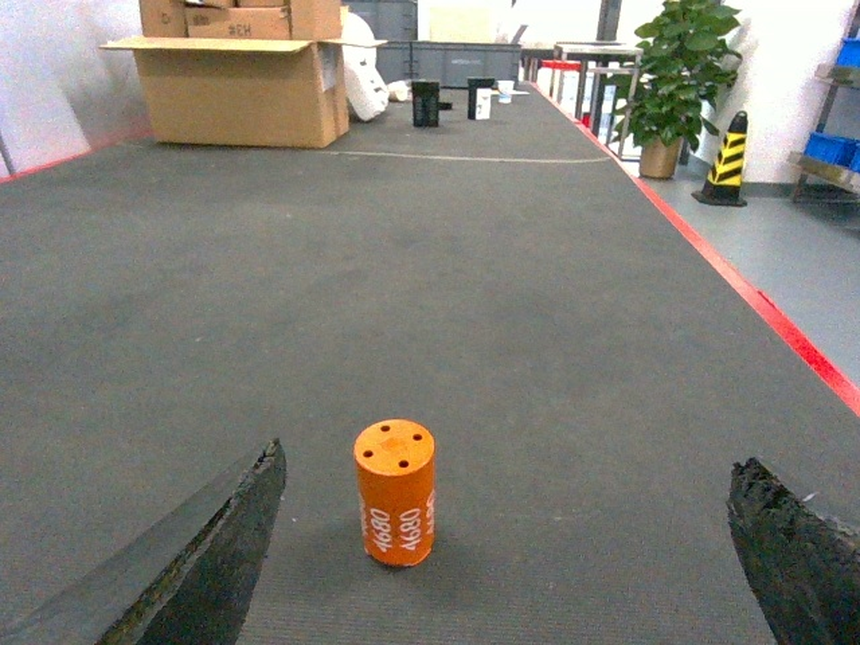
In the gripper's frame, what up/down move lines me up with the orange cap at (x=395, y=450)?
down by 13.6 cm
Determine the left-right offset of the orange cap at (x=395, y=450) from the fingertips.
left by 3.6 cm
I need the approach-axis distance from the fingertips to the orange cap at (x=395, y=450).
~14.9 cm
